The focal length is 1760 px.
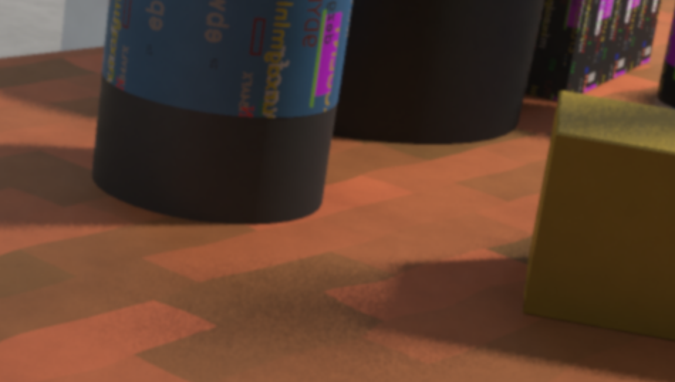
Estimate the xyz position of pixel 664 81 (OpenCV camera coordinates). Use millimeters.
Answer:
(157, -52, 852)

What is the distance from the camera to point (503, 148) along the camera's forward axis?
0.786 metres

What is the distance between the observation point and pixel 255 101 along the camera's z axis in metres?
0.615

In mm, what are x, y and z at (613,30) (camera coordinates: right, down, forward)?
(145, -85, 936)

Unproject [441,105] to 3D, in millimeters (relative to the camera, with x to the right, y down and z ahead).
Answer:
(45, -37, 769)

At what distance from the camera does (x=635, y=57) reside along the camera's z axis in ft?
3.258

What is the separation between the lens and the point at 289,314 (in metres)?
0.549

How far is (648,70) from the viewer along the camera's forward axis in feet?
3.283

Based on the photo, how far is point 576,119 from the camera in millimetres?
582

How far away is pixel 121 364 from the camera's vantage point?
1.616ft

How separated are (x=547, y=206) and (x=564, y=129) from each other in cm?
2.5

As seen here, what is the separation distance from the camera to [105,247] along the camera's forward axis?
584 millimetres

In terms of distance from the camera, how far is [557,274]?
0.574 m
